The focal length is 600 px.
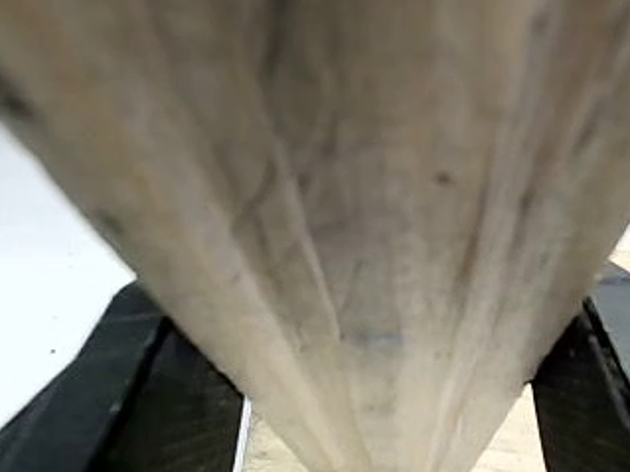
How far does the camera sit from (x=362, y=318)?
62 mm

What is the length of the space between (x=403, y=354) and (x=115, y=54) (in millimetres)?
43

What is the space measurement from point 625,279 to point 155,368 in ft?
0.181

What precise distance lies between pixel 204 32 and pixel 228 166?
1.2 cm

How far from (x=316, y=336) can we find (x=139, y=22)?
37 mm

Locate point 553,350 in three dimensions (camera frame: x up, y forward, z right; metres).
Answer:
(-0.014, 0.071, 0.029)

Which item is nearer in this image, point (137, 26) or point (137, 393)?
point (137, 26)

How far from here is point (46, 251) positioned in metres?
0.290

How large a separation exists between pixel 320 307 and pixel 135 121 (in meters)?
0.026

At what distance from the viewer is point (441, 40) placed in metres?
0.040

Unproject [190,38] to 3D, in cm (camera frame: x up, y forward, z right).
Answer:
(1.3, 4.0, -0.8)

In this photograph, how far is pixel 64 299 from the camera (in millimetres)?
272

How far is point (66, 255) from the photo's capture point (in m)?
0.289

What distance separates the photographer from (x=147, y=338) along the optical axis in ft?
0.220

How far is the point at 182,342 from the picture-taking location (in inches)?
2.76

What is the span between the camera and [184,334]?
0.070m

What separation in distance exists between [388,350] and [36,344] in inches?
8.94

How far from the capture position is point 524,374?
75 mm

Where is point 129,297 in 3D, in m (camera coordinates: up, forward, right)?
(-0.007, 0.074, -0.022)
